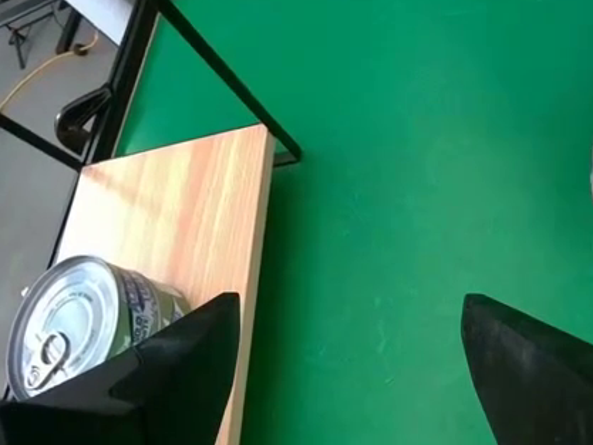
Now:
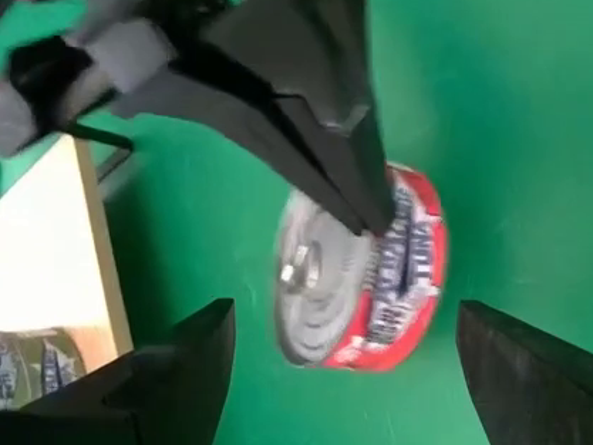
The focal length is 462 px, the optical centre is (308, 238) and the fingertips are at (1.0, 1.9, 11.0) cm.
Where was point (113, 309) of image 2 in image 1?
[248, 298]
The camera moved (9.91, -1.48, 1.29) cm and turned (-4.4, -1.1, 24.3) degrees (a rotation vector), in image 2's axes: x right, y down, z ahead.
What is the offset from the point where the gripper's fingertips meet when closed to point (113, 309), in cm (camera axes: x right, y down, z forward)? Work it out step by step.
Match in image 1: (248, 298)
Lens distortion: small
Corrected for the turn = (248, 298) rotated by (4.4, 1.1, -24.3) degrees = (280, 280)
Disparity in x = 280 - 113 = 167 px
Pixels from centre = 280 - 308 = -28 px
Depth = (focal length * move right - pixels from centre * move ahead) / disparity = (462 * 9.91 - (-28) * 1.29) / 167 = (4578.42 - (-36.12)) / 167 = 4614.54 / 167 = 27.6 cm
Right of the camera = (x - centre x) * depth / focal length = (113 - 308) * 27.6 / 462 = -11.6 cm
Down from the camera = (y - centre y) * depth / focal length = (309 - 238) * 27.6 / 462 = 4.2 cm
Offset = (right, down, depth) - fingertips = (-11.6, 4.2, 27.6) - (1.0, 1.9, 11.0) = (-12.6, 2.3, 16.6) cm
Between the fingers? no
